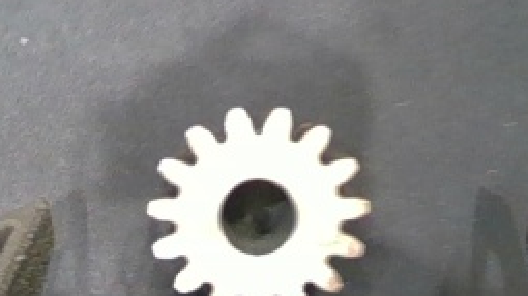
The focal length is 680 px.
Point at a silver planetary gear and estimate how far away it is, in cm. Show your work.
Location: (241, 251)
Edges: (150, 215), (363, 215)
Span in the image = 363 - 150 = 213 px
Physical span ~ 4.2 cm
Distance from the camera = focal length * physical span / span in the image = 680 * 4.2 / 213 = 13.4 cm
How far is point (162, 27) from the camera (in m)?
0.145
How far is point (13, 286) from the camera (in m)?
0.103
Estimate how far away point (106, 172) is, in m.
0.152
